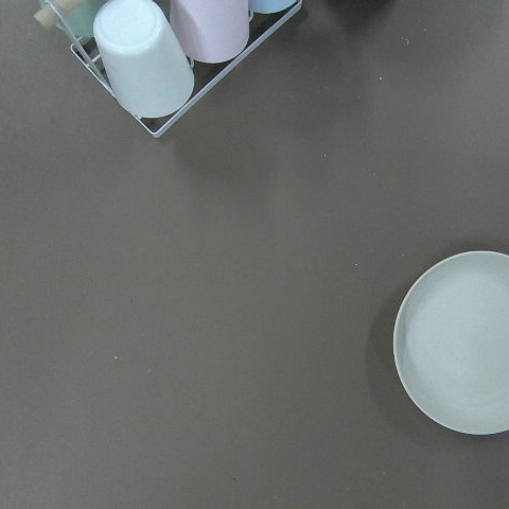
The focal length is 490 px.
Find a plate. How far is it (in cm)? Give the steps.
Pixel: (481, 341)
Opposite edges: (481, 251), (481, 435)
Size in the image = 435 − 251 = 184 px
True size ≈ 20.2 cm
Distance from the camera = focal length × true size ÷ size in the image = 490 × 20.2 ÷ 184 = 53.8 cm
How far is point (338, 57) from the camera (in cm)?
55.7
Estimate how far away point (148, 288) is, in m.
0.529
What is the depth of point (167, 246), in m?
0.532
